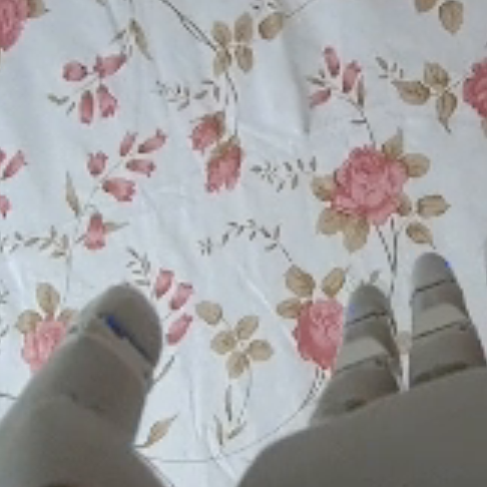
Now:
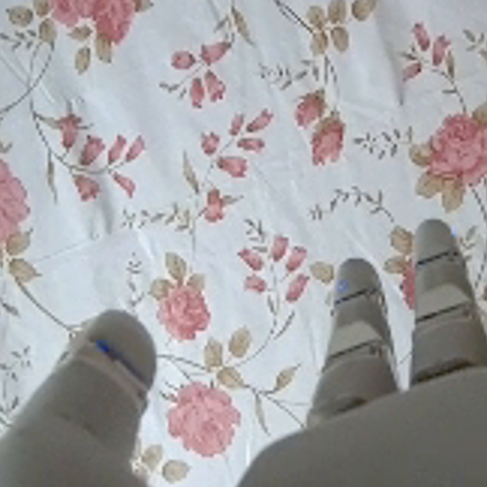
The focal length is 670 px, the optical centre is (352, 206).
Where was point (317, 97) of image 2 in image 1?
[216, 119]
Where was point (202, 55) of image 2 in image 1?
[96, 67]
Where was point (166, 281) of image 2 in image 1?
[35, 313]
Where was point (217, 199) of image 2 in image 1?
[99, 225]
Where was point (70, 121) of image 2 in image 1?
out of view
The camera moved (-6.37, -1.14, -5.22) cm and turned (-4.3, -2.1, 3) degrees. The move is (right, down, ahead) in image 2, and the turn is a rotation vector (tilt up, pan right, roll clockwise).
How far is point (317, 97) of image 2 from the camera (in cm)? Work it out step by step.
Match in image 1: (216, 119)
Lens distortion: small, but non-square pixels can throw off triangulation
Depth ≈ 59.0 cm
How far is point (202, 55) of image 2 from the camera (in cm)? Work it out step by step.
Match in image 1: (96, 67)
Lens distortion: small, but non-square pixels can throw off triangulation
Depth ≈ 61.0 cm
